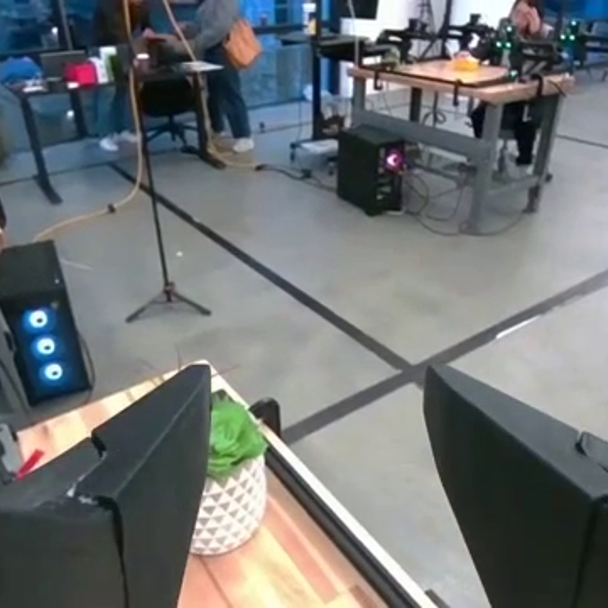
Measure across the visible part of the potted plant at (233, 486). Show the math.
Real size ≈ 17.1 cm
Edge pixels: (224, 551), (245, 409)
Apparent size = √((245 − 224)² + (551 − 409)²) = 144 px
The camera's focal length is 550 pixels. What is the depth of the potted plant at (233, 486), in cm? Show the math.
Distance = focal length × real size / apparent size = 550 × 17.1 / 144 = 65.3 cm
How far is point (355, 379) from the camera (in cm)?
228.8
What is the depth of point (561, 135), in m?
5.258
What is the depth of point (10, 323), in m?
1.932
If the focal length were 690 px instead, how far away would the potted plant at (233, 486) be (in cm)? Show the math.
Distance = focal length × real size / apparent size = 690 × 17.1 / 144 = 81.9 cm
